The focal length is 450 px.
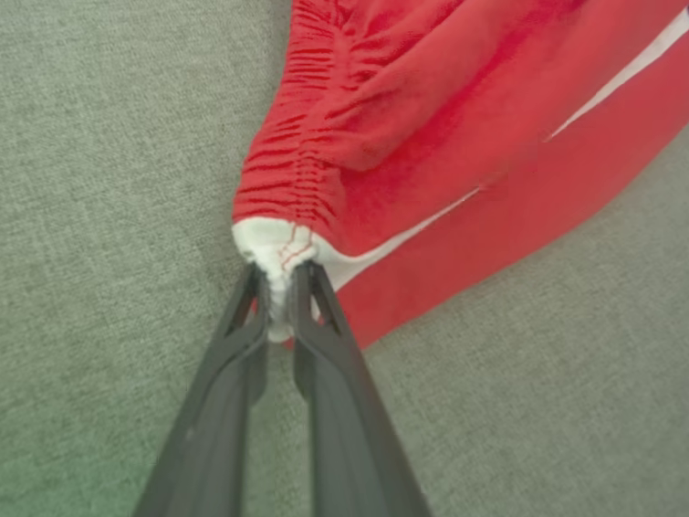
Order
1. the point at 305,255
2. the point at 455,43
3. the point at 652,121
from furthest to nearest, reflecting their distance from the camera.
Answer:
the point at 652,121, the point at 455,43, the point at 305,255

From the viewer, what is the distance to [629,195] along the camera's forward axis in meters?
0.20

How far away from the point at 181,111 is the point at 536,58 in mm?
127

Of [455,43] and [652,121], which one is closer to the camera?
[455,43]

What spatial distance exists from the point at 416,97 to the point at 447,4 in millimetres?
43

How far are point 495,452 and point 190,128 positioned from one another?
0.13m

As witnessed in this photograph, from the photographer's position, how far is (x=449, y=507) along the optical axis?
0.12 metres

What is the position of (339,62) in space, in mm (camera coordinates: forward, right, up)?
(145, -2, 64)

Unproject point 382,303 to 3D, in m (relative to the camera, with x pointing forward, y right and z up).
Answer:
(0.134, 0.011, -0.013)

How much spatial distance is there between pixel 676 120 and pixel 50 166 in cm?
26.1

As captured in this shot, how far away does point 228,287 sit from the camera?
0.12 metres

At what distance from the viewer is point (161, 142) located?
0.13m

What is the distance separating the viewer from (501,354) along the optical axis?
14.4 centimetres

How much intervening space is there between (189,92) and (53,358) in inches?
3.68

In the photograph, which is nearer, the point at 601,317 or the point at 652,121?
the point at 601,317

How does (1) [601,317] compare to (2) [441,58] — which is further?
(1) [601,317]

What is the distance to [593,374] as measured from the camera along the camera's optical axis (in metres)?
0.15

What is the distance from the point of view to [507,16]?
0.16m

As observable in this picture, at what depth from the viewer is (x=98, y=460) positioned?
0.302ft

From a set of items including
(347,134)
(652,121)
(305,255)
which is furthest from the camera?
(652,121)

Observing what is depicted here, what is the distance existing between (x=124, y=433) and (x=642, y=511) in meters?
0.15

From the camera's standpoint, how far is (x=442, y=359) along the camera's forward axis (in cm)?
13.5

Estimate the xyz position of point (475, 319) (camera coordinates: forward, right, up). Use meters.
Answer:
(0.145, 0.040, -0.019)
